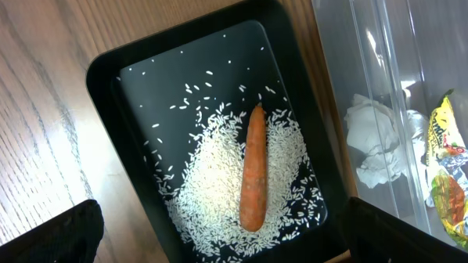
(1) what's the forward distance to the shallow black rectangular tray at x=315, y=246 from the fingertips along the tool axis
Solution: 0.127 metres.
(2) what's the forward distance to the carrot at x=254, y=181 from the fingertips along the tool axis
Solution: 0.133 metres.
(3) Based on this wrist cam shot, is the shallow black rectangular tray at x=315, y=246 left of where the TCP is now?
Solution: No.
(4) Which way is the carrot at x=254, y=181 from the gripper, left or right?
Solution: Right.
(5) In the camera's picture, would you move the gripper up or down to point at the shallow black rectangular tray at x=315, y=246?
Solution: Down.
